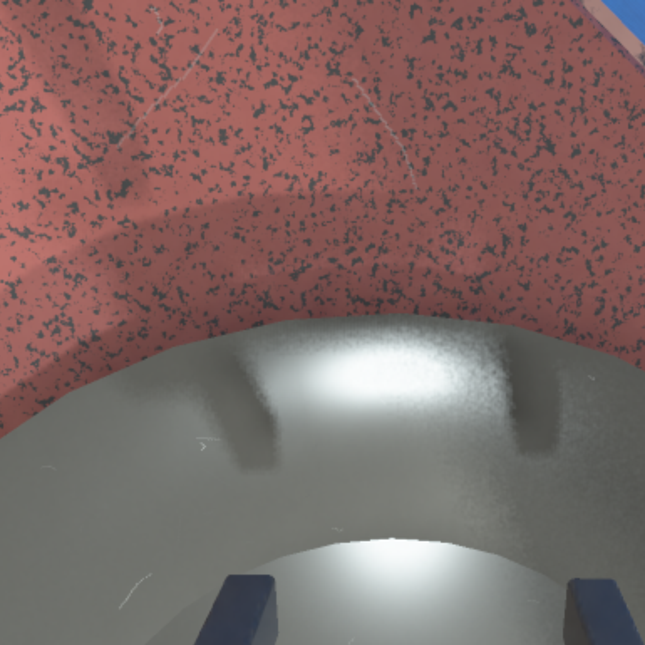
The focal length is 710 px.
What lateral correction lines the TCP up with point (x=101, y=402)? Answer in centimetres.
Left 6.3 cm.
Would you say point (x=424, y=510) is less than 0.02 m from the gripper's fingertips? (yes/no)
No.
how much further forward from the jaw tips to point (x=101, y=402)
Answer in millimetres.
29 mm.
